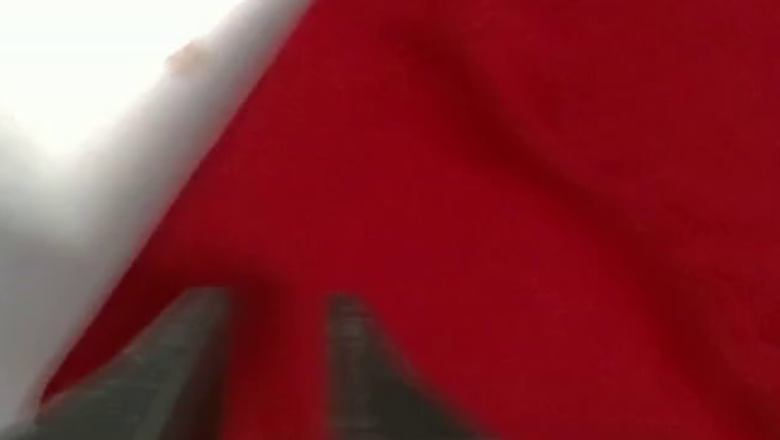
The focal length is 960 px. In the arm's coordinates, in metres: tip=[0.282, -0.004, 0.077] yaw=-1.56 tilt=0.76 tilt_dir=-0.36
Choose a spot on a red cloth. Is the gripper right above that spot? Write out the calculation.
Red cloth: pixel (715, 103)
Where the gripper would land: (189, 232)
Gap right in the image ≈ 0.136 m
Gap up in the image ≈ 0.026 m
Image right, in the arm's axes = (cos(yaw), sin(yaw)) = (cos(-1.56), sin(-1.56)) = (0.011, -1.000)
Image up, in the arm's axes = (-sin(yaw), cos(yaw)) = (1.000, 0.011)
Move = gap right * image right + gap up * image up = 0.136 * (0.011, -1.000) + 0.026 * (1.000, 0.011) = (0.027, -0.136) m
Target = tip + move = (0.282, -0.004) + (0.027, -0.136) = (0.309, -0.140) m
Length of the move = sqrt(0.027^2 + (-0.136)^2) = 0.139 m
Lined up (within 0.02 m)? 0.139 >= 0.02, so no
